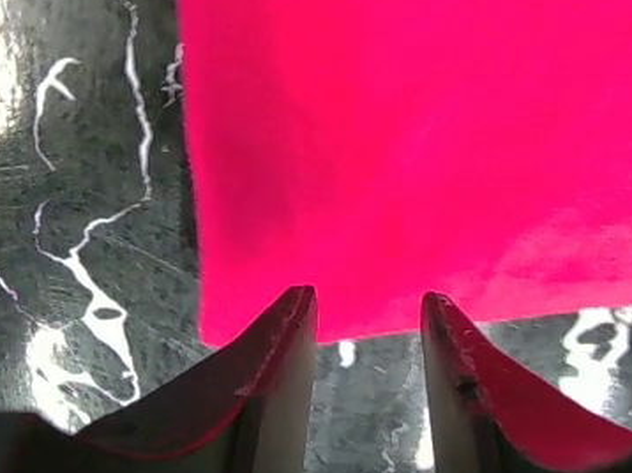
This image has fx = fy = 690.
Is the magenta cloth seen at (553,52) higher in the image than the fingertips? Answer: Yes.
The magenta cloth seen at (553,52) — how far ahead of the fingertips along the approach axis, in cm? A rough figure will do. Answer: About 4 centimeters along the axis.
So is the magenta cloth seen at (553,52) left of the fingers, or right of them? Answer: Going by the photo, right.
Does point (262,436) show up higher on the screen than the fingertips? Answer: No.
